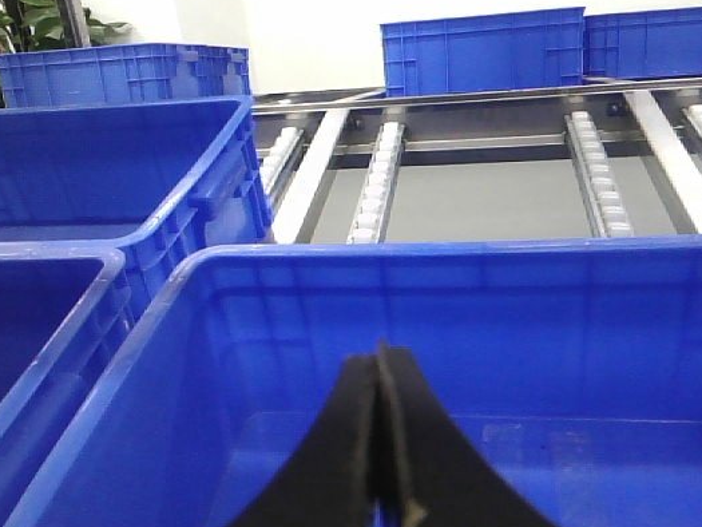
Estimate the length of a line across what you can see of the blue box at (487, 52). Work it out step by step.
Actual size ≈ 40.1 cm
Edge pixels: (383, 60), (581, 46)
Size in pixels = √((581 - 383)² + (60 - 46)²) = 198 px
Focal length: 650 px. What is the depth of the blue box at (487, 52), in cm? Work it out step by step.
Depth = focal length × actual size / size in pixels = 650 × 40.1 / 198 = 131.6 cm
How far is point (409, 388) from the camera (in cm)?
9.8
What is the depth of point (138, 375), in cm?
38.6
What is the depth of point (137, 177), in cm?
82.0
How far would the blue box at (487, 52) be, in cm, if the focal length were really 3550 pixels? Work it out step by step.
Depth = focal length × actual size / size in pixels = 3550 × 40.1 / 198 = 719.0 cm
